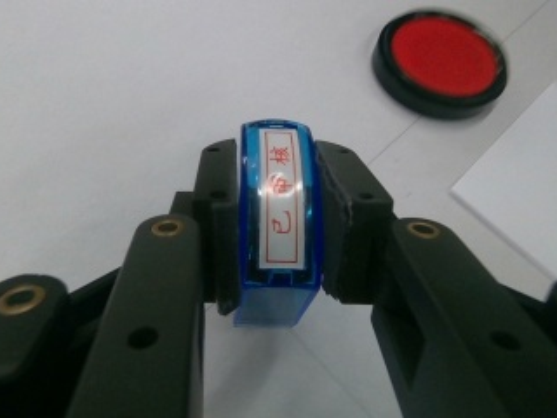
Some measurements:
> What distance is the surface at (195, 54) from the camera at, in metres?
approximately 0.199 metres
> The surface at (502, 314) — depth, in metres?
approximately 0.061 metres
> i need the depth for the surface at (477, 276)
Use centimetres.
approximately 6.9 centimetres
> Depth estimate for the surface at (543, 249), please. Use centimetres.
approximately 17.6 centimetres
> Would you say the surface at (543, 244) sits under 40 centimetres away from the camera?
yes
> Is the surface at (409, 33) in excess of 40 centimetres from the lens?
no
